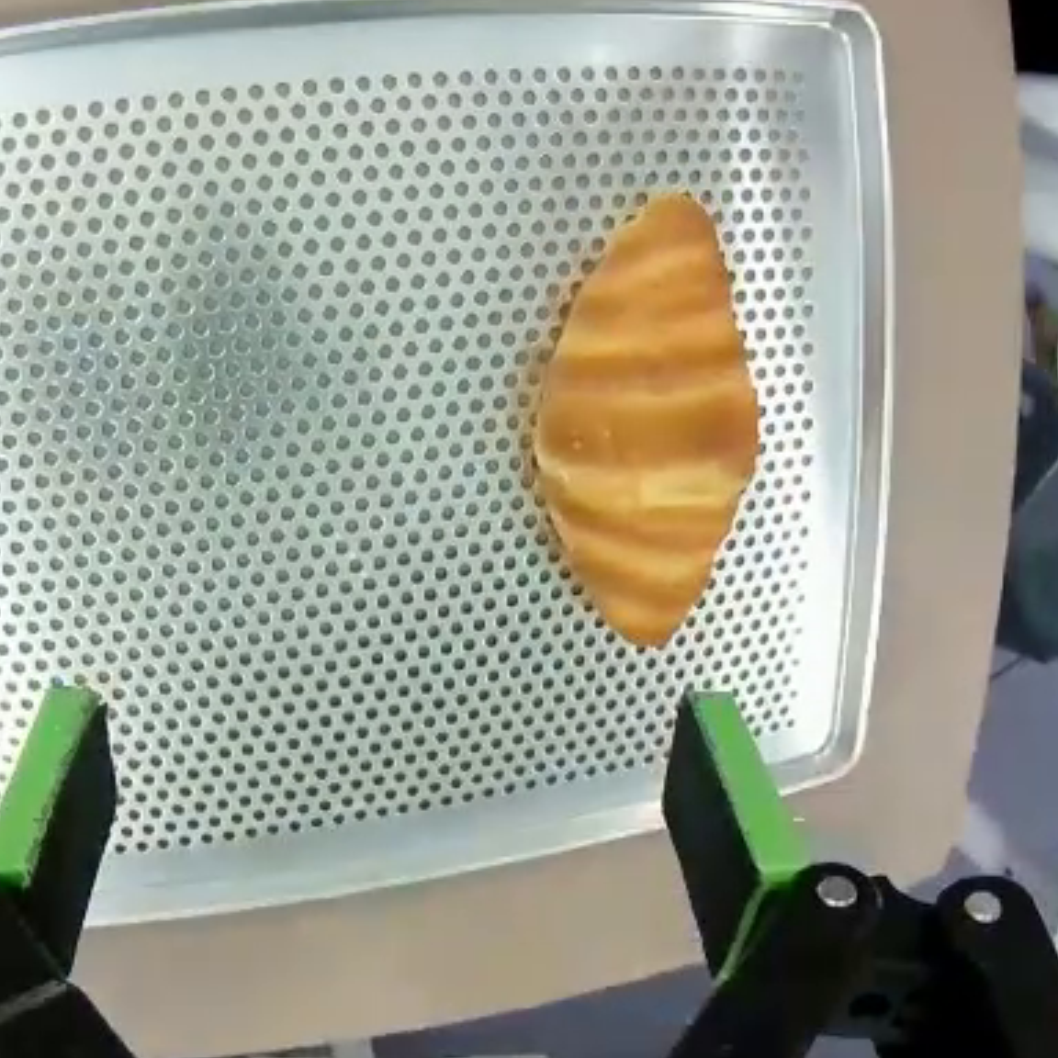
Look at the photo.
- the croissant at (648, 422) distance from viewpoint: 28.6 cm
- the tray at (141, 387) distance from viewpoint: 30.2 cm
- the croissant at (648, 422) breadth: 7.1 cm
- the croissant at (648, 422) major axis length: 14.4 cm
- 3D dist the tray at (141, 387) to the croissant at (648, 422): 15.4 cm
